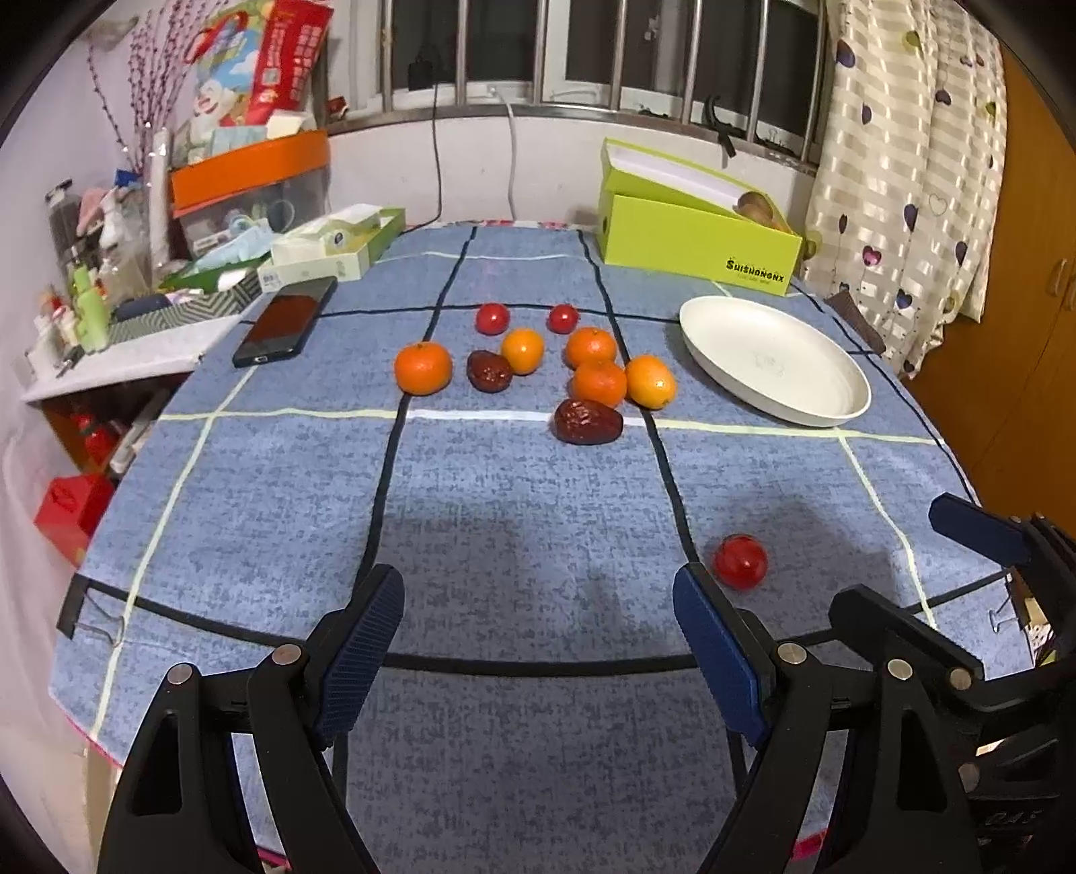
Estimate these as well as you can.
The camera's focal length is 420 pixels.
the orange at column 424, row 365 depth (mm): 260
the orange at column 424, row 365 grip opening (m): 0.04
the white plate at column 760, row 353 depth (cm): 34
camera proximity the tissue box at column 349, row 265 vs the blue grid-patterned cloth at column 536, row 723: blue grid-patterned cloth
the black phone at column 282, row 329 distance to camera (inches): 13
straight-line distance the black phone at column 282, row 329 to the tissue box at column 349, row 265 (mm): 134
